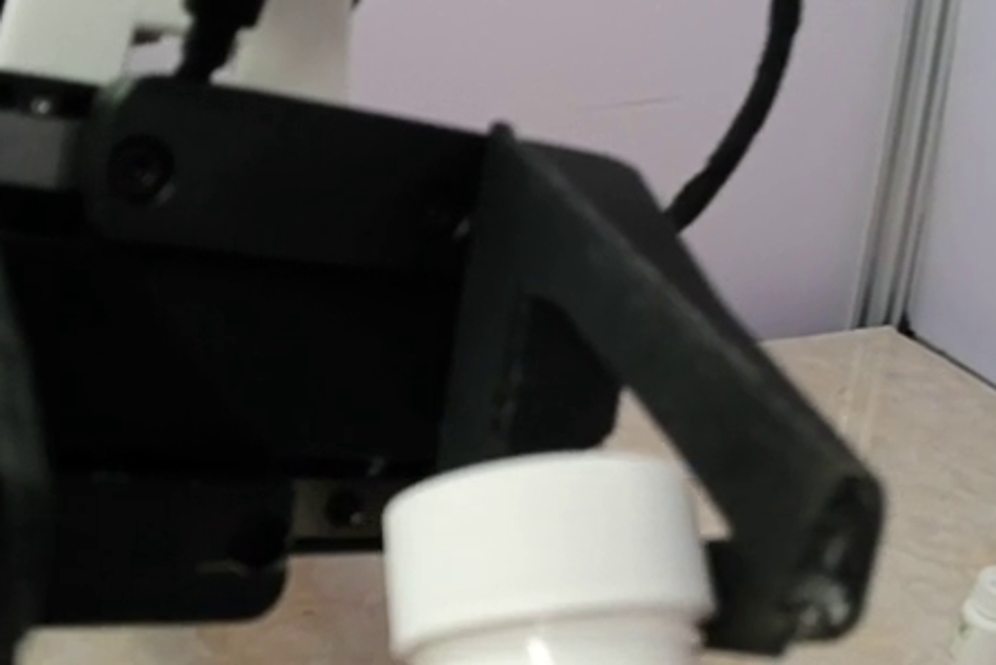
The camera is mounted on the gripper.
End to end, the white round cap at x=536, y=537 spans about 26 mm.
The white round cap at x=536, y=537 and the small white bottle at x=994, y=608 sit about 462 mm from each other.
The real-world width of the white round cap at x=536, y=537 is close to 13 mm.
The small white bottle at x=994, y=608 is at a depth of 487 mm.
